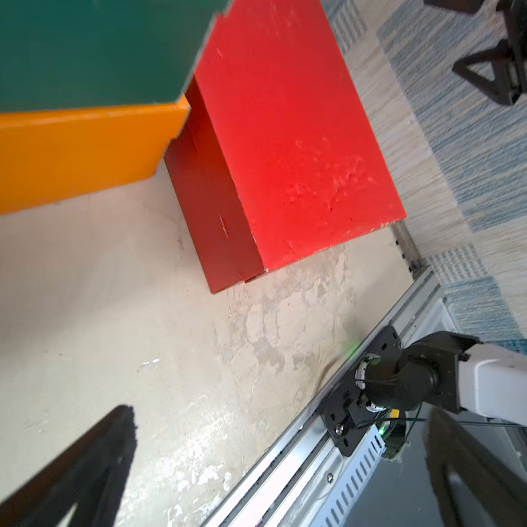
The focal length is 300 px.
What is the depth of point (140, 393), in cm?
26.9
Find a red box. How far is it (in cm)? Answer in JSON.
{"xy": [280, 176], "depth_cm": 28.2}
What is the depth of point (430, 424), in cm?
9.4
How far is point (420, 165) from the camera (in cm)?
58.8
